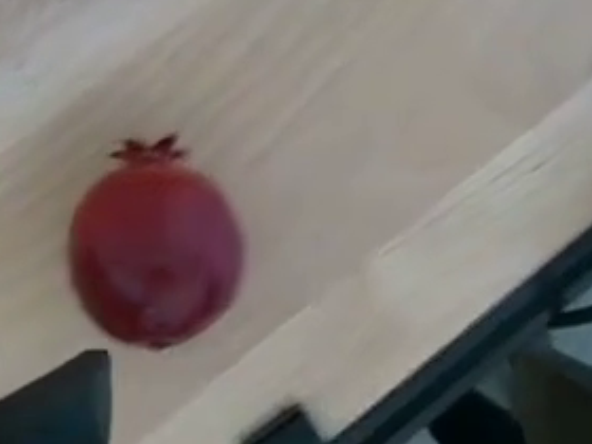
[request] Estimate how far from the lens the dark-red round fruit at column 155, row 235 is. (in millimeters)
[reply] 166 mm
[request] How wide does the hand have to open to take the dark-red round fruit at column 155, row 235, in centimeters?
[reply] 4.5 cm
